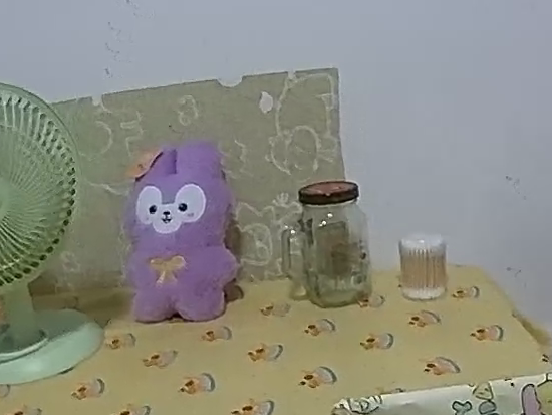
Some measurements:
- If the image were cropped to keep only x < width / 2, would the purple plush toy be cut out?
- no
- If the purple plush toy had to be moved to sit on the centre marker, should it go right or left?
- right
